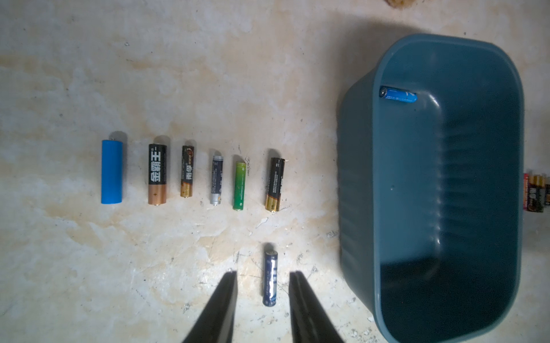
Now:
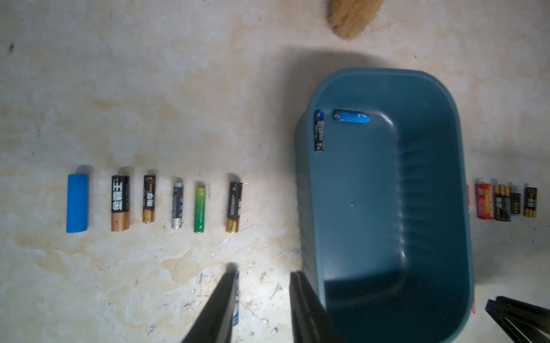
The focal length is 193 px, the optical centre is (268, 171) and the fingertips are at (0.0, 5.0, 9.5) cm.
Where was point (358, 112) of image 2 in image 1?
[405, 90]
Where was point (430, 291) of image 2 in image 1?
[468, 278]
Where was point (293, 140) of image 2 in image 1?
[336, 117]
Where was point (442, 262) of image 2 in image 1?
[485, 250]
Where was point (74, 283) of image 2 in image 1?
[107, 257]
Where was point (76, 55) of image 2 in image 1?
[107, 5]
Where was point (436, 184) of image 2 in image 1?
[486, 170]
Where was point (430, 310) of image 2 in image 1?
[469, 297]
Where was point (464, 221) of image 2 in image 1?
[518, 208]
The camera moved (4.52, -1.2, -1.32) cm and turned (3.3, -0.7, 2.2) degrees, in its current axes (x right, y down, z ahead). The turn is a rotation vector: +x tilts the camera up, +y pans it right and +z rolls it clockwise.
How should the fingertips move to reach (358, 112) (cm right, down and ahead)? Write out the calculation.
Match in image 1: (405, 90)
Lens distortion: small
With the camera's turn undone = (405, 90) rotated by (-3.3, 0.7, -2.2) degrees = (402, 97)
Parallax in x = 402 − 358 = 44 px
Pixels from centre = 402 − 268 = 134 px
Depth = (focal length × move right − pixels from centre × move ahead) / parallax = (193 × 4.52 − 134 × (-1.32)) / 44 = (872.36 − (-176.88)) / 44 = 1049.24 / 44 = 23.8 cm
Right of the camera ≈ 11.2 cm
Down from the camera ≈ -6.9 cm
Offset = (right, down, depth) − fingertips = (11.2, -6.9, 23.8) − (0.0, 5.0, 9.5) = (11.2, -11.9, 14.3) cm
Is that point where the fingertips would close? no
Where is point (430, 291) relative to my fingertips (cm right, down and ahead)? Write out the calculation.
Match in image 1: (468, 278)
Lens distortion: small
With the camera's turn undone = (468, 278) rotated by (-3.3, 0.7, -2.2) degrees = (484, 286)
Parallax in x = 484 − 430 = 54 px
Pixels from centre = 484 − 268 = 216 px
Depth = (focal length × move right − pixels from centre × move ahead) / parallax = (193 × 4.52 − 216 × (-1.32)) / 54 = (872.36 − (-285.12)) / 54 = 1157.48 / 54 = 21.4 cm
Right of the camera ≈ 18.1 cm
Down from the camera ≈ 12.5 cm
Offset = (right, down, depth) − fingertips = (18.1, 12.5, 21.4) − (0.0, 5.0, 9.5) = (18.1, 7.5, 11.9) cm
Is that point where the fingertips would close? no
